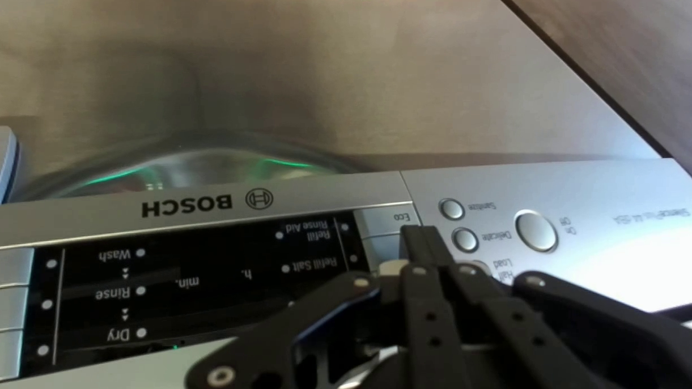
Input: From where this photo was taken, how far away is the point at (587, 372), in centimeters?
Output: 7.6 centimeters
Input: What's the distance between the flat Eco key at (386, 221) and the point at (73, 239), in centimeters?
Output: 12.2 centimeters
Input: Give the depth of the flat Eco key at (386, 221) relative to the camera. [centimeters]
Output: 18.5 centimeters
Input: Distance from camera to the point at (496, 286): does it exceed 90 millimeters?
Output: yes
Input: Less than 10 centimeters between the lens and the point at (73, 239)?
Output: no
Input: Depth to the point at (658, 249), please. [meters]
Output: 0.215 meters
